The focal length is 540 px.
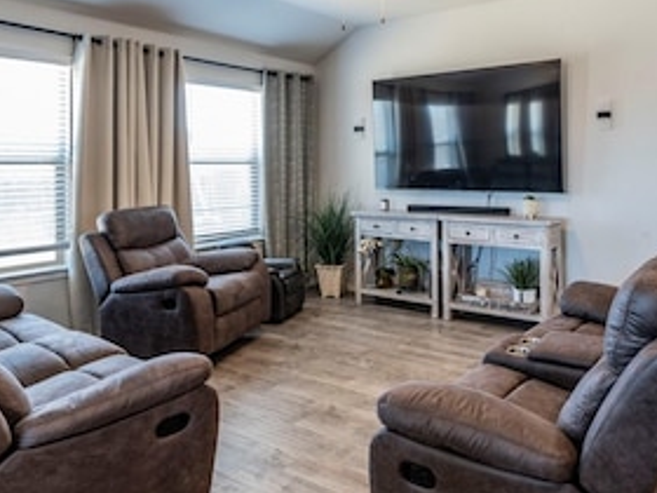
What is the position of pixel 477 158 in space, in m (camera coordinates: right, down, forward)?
(1.34, -0.77, 4.46)

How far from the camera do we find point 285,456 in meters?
2.70

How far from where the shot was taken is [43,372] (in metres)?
2.70

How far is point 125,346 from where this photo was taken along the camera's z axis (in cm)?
406

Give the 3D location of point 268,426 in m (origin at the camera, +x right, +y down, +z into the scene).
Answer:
(-0.23, 0.88, 3.01)

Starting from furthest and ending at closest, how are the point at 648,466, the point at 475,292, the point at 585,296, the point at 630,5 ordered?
the point at 475,292 > the point at 630,5 > the point at 585,296 > the point at 648,466

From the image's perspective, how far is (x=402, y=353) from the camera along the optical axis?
3.86 meters

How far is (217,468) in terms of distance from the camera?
2694 millimetres

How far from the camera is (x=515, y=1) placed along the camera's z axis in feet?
13.8

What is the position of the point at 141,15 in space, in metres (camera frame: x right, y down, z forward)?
(-1.40, -1.87, 4.52)

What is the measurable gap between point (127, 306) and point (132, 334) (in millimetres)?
187

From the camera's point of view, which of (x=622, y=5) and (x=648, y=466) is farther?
(x=622, y=5)

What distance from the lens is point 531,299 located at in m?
4.14

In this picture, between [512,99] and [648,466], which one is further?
[512,99]

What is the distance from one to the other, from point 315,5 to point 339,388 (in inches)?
132

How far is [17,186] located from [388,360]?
9.39 ft

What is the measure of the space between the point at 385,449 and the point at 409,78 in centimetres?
384

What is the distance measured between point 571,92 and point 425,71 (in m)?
1.48

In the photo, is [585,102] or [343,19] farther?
[343,19]

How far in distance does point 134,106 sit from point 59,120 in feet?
1.64

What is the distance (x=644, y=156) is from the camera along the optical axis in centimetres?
363

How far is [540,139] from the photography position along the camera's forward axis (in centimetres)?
406

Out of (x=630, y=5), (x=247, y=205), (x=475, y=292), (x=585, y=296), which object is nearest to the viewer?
(x=585, y=296)
